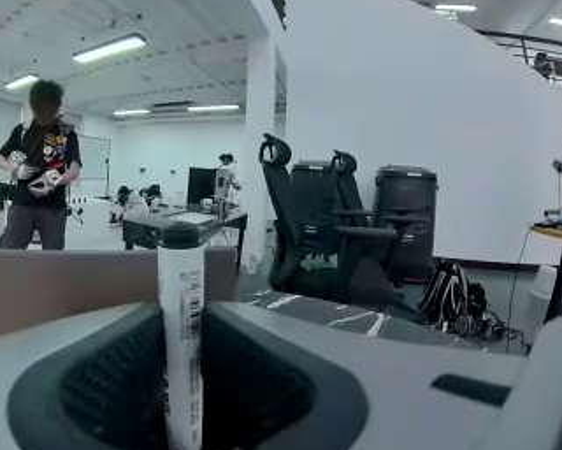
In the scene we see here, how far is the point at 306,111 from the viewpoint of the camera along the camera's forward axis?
350.0 centimetres

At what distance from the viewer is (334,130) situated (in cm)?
347.6

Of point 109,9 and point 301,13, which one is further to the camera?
point 301,13

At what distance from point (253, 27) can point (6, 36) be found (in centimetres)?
316.0

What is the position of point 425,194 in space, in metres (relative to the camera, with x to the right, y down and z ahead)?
(1.403, -0.251, 2.621)

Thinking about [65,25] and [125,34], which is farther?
[125,34]

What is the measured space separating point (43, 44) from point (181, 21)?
218.4 cm

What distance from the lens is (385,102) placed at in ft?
10.821

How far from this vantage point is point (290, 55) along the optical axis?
340.0cm

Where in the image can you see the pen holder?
(27, 292)

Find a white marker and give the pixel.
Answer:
(180, 333)

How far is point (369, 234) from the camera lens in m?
1.194

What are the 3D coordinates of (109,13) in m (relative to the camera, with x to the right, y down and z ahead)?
(-1.723, -2.347, 1.919)

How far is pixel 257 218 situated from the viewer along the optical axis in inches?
116.10

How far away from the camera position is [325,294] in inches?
54.11

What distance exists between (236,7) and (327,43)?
5.724 ft

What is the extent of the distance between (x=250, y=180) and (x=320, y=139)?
1.246 metres

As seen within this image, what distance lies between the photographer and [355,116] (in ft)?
11.143

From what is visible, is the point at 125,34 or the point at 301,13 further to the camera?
the point at 301,13
